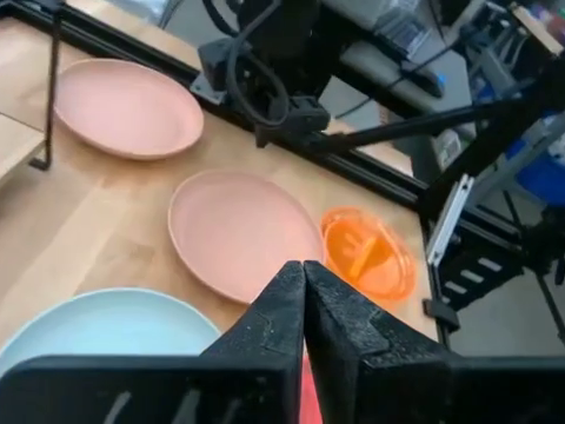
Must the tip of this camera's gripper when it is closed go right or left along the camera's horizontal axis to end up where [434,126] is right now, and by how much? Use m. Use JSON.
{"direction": "right", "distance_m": 0.217}

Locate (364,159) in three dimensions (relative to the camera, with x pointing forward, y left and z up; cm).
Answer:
(68.0, -14.4, 9.2)

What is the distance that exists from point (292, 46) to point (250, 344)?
1.178ft

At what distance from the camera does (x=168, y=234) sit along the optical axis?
16.57 inches

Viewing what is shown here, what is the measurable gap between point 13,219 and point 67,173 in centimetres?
8.1

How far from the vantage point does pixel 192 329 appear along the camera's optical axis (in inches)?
13.67

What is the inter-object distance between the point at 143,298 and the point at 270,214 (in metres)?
0.22

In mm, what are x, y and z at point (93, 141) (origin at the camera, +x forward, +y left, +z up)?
(437, 221, 82)

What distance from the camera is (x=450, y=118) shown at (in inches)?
21.98

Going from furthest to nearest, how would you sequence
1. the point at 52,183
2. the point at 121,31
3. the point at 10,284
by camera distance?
the point at 121,31
the point at 52,183
the point at 10,284

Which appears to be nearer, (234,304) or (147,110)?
(234,304)

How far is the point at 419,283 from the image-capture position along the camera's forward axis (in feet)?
1.83

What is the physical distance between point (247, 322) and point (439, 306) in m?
0.53

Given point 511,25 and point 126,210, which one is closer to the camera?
point 126,210

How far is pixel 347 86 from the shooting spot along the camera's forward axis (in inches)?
34.81

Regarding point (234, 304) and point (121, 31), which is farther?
point (121, 31)

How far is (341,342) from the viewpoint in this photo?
0.07 meters

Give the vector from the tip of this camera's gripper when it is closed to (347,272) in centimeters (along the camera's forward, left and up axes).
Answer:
(39.7, -8.0, -6.0)

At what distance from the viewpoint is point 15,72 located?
0.47 m

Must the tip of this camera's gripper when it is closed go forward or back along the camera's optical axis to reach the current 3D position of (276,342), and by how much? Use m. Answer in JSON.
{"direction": "back", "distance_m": 0.048}

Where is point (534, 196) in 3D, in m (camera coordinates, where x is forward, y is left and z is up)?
(2.232, -1.451, 0.091)

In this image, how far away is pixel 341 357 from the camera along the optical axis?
0.07 meters

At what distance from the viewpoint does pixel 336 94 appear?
89.9 cm

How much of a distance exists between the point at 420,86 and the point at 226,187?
619 mm

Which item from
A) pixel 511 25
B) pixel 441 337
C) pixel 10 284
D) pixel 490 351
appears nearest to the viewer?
pixel 10 284

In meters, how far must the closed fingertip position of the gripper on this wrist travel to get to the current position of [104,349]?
0.27

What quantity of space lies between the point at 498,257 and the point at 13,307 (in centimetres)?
74.0
